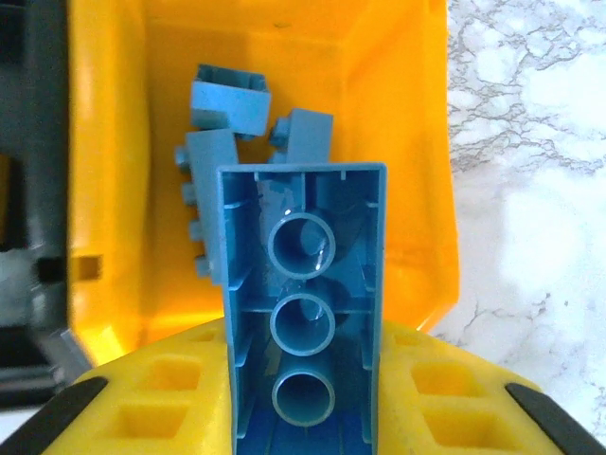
Query: Compare the depth of the blue lego at pixel column 303, row 313 and point column 504, row 29. Which is farther?
Result: Point column 504, row 29 is further away.
Query: how far between the yellow container at pixel column 407, row 114 and the blue lego at pixel column 303, row 313
Report lengths in m. Roughly is fine.
Result: Roughly 0.09 m.
Query: Say the depth of point column 74, row 252. Report lengths in m. Roughly is fine.
Result: I'd say 0.10 m.
Query: How far does the camera sit from point column 163, row 113 in m? Roughly is fine.
Result: Roughly 0.18 m from the viewpoint.
